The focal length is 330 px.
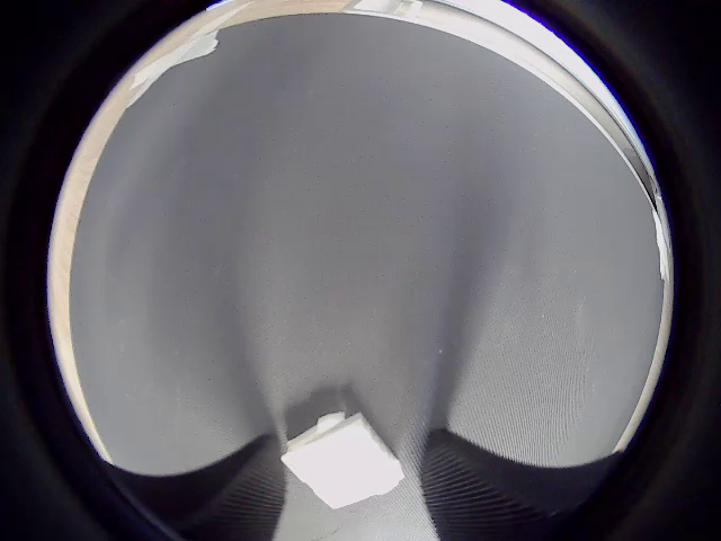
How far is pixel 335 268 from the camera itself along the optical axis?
0.256 ft

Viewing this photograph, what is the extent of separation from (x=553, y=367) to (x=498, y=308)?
1.29 inches

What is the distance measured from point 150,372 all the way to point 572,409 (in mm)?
154

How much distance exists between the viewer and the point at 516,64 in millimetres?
82

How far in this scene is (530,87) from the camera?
82 millimetres

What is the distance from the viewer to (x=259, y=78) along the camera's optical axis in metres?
0.08

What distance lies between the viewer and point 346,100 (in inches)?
3.12

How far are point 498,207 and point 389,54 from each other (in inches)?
2.58

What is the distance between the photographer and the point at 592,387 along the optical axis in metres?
0.08

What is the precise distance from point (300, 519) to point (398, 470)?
0.05 metres

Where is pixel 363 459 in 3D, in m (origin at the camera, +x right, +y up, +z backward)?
(0.000, -0.045, -0.068)

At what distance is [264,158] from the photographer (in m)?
0.08

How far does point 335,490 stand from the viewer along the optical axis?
0.07 metres

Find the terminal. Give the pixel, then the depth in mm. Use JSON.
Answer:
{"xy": [341, 460], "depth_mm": 67}

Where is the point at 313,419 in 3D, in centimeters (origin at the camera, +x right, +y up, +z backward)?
(-1.3, -3.8, -7.7)
